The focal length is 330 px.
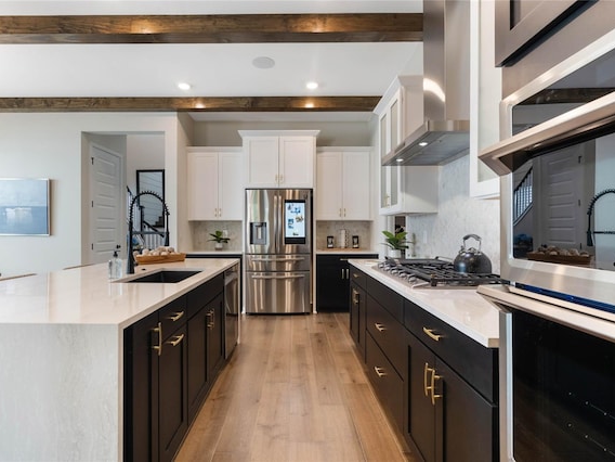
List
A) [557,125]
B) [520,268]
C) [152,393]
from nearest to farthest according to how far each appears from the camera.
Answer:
[557,125], [520,268], [152,393]

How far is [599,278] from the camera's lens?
0.58m

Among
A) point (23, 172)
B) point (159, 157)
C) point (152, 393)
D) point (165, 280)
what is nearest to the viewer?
point (152, 393)

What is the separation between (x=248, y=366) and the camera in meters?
2.86

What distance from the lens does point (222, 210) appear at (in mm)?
5039

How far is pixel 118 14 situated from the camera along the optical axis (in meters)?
2.77

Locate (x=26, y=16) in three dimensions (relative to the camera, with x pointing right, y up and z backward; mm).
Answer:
(-2452, 1864, -2722)

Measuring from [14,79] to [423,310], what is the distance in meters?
5.36

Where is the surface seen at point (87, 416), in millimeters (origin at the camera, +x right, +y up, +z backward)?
(-720, -606, -1029)

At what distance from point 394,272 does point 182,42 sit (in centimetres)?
272

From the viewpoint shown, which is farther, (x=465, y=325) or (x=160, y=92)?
(x=160, y=92)

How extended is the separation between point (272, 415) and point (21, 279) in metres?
1.82

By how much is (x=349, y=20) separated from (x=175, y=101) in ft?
9.29

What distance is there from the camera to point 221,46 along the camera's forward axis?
3.23 meters

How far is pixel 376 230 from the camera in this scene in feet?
16.4

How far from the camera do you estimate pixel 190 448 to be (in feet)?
5.77

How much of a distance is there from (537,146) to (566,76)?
134mm

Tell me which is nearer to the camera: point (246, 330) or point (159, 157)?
point (246, 330)

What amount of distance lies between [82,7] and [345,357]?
3830 mm

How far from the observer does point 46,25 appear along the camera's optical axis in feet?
8.93

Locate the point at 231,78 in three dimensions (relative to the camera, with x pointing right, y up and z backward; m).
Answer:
(-0.95, 1.88, -3.98)

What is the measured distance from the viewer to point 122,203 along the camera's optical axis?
18.9 ft

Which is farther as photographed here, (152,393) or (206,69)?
(206,69)
